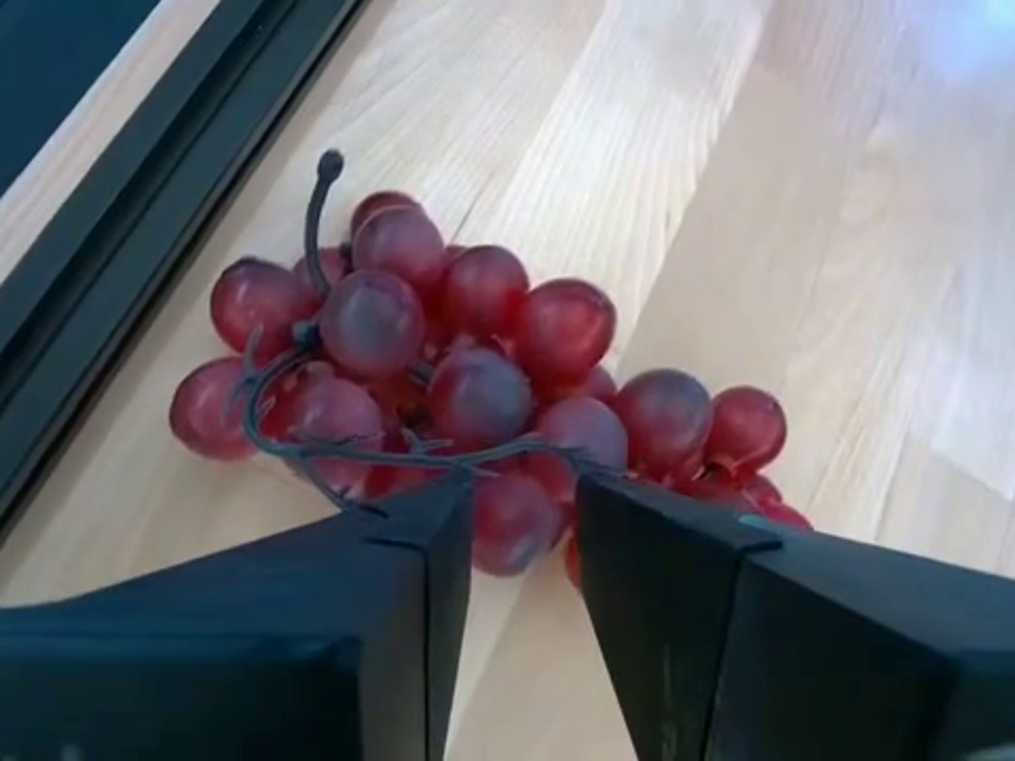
Tell me the distance between the camera and the grape at [371, 318].
1: 7.9 centimeters
2: 12.4 centimeters
=> 2
What's the actual width across the grape at [371, 318]?
=> 1.9 centimeters
